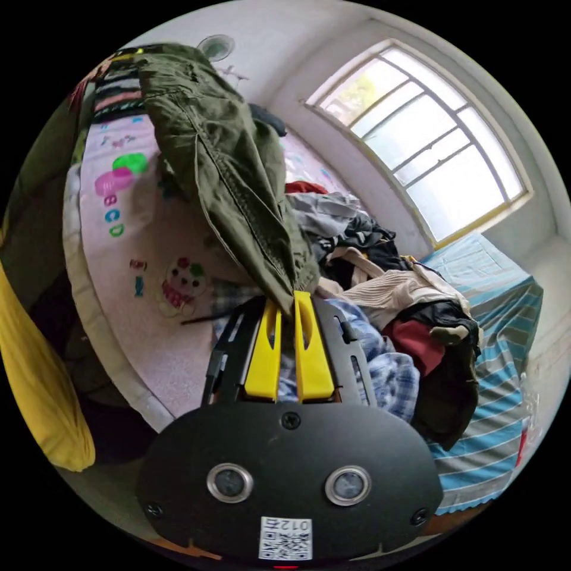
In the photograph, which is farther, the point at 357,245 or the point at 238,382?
the point at 357,245

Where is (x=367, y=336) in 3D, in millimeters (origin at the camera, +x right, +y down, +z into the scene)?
(170, 96, 316)

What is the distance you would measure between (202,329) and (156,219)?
298 millimetres

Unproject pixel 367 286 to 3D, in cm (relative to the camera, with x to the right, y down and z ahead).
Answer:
(26.9, -1.3, 51.7)

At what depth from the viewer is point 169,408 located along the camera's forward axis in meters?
0.217

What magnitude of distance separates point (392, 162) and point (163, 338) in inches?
99.98

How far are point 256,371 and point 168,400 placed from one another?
0.308 meters

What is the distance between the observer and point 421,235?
1541 mm

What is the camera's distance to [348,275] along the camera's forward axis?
65.1cm

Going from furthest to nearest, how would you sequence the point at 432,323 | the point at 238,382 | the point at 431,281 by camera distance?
the point at 431,281, the point at 432,323, the point at 238,382

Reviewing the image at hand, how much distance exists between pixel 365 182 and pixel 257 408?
224.9cm

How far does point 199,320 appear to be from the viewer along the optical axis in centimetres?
31.4

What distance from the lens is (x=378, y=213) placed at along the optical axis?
1703mm

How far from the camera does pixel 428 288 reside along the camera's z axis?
518 millimetres

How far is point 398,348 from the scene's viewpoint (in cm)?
43.8

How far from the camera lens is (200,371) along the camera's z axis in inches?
10.89

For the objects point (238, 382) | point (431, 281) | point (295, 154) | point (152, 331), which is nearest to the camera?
point (238, 382)

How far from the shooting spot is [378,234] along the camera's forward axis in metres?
0.741

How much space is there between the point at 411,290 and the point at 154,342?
74.8cm

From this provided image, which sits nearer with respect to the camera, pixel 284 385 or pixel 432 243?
pixel 284 385

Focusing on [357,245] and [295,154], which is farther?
[295,154]

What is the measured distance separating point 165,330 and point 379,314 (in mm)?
587

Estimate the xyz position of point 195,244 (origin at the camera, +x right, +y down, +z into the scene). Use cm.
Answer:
(-22.1, -11.3, 36.2)
